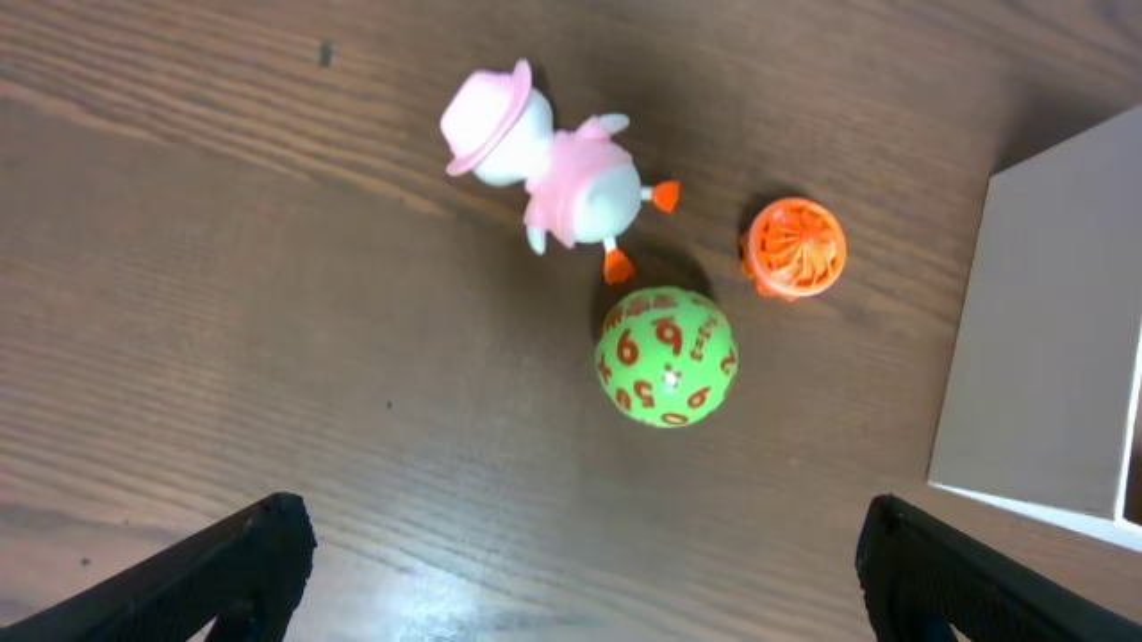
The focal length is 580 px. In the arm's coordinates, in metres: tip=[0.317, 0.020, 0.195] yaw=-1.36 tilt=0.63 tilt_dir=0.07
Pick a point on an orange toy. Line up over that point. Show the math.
Orange toy: at (794, 252)
Going straight down, the gripper lands at: (533, 452)
Gap right in the image ~ 0.132 m
Gap up in the image ~ 0.103 m
Image right, in the arm's axes = (cos(yaw), sin(yaw)) = (cos(-1.36), sin(-1.36)) = (0.209, -0.978)
Image up, in the arm's axes = (-sin(yaw), cos(yaw)) = (0.978, 0.209)
Move = gap right * image right + gap up * image up = 0.132 * (0.209, -0.978) + 0.103 * (0.978, 0.209) = (0.128, -0.108) m
New position = tip + move = (0.317, 0.020) + (0.128, -0.108) = (0.445, -0.088) m
Length of the move = sqrt(0.128**2 + (-0.108)**2) = 0.167 m
Lined up before moving (within 0.02 m)? 0.167 >= 0.02, so no
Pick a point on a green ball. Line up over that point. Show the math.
Green ball: at (668, 348)
Going straight down, the gripper lands at: (533, 452)
Gap right in the image ~ 0.054 m
Gap up in the image ~ 0.048 m
Image right, in the arm's axes = (cos(yaw), sin(yaw)) = (cos(-1.36), sin(-1.36)) = (0.209, -0.978)
Image up, in the arm's axes = (-sin(yaw), cos(yaw)) = (0.978, 0.209)
Move = gap right * image right + gap up * image up = 0.054 * (0.209, -0.978) + 0.048 * (0.978, 0.209) = (0.058, -0.043) m
New position = tip + move = (0.317, 0.020) + (0.058, -0.043) = (0.375, -0.023) m
Length of the move = sqrt(0.058**2 + (-0.043)**2) = 0.072 m
Lined up before moving (within 0.02 m)? 0.072 >= 0.02, so no
